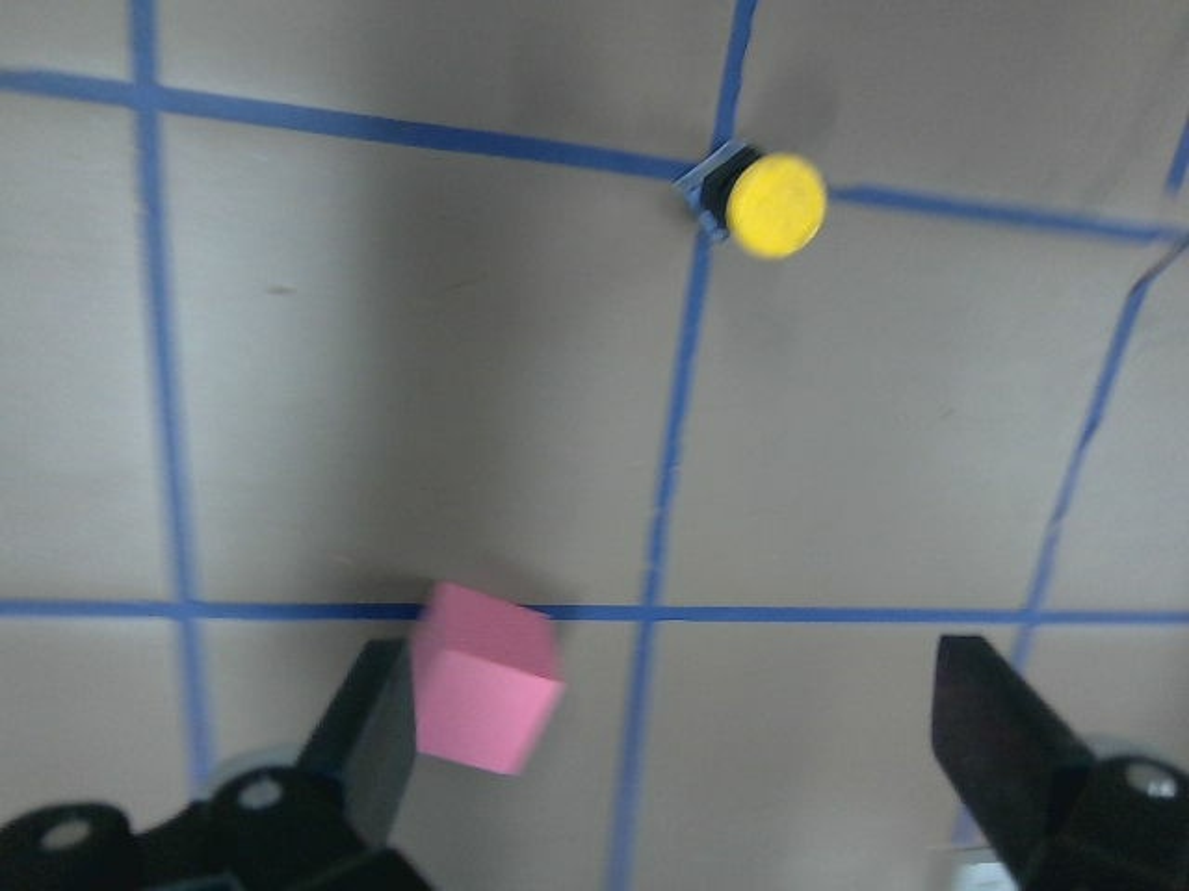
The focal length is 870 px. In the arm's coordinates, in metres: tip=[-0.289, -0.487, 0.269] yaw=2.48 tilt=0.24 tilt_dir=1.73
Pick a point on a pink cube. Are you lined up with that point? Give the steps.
Pink cube: at (489, 685)
Spot straight below the gripper: (541, 321)
Offset right in the picture ≈ -0.038 m
Offset up in the picture ≈ -0.161 m
Picture right, in the arm's axes = (cos(yaw), sin(yaw)) = (cos(2.48), sin(2.48)) = (-0.789, 0.614)
Picture up, in the arm's axes = (-sin(yaw), cos(yaw)) = (-0.614, -0.789)
Move = offset right × picture right + offset up × picture up = -0.038 × (-0.789, 0.614) + (-0.161) × (-0.614, -0.789) = (0.129, 0.104) m
New position = tip + move = (-0.289, -0.487) + (0.129, 0.104) = (-0.160, -0.383) m
Length of the move = √(0.129² + 0.104²) = 0.166 m
Lined up (within 0.02 m)? 0.166 ≥ 0.02, so no
